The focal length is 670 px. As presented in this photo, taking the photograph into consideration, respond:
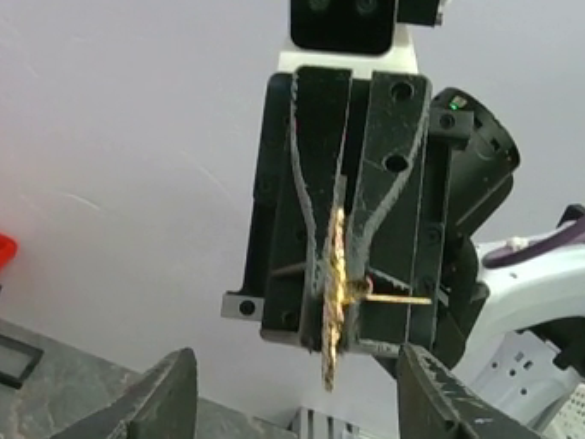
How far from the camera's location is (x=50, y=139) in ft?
2.62

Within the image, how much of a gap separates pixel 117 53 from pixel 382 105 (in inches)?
23.25

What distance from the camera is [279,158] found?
252 mm

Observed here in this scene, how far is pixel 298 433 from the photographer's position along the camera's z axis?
0.86 meters

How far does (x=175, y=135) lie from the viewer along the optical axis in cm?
79.2

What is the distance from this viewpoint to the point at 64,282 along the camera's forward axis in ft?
2.81

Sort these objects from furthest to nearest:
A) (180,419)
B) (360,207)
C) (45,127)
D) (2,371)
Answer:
(45,127) > (2,371) > (360,207) > (180,419)

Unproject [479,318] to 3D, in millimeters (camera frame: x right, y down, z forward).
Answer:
(114, 60, 401)

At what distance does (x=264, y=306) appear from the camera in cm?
23.3

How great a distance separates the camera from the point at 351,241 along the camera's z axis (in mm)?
196

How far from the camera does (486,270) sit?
41.8 centimetres

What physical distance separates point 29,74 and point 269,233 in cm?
61.5

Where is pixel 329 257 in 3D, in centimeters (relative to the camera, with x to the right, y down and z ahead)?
(1.0, 1.0, 18.1)

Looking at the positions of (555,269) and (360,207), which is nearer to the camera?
(360,207)

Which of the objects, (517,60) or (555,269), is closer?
(555,269)

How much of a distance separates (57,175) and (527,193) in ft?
1.86

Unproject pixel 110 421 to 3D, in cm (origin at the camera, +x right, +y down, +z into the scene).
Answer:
(-2.7, 3.0, 9.9)

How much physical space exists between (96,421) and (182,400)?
2.4cm

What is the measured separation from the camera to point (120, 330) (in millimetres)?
874

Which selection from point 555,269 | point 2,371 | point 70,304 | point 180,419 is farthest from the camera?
point 70,304

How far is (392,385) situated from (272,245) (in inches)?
28.18

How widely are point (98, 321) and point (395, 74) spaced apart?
0.72 metres
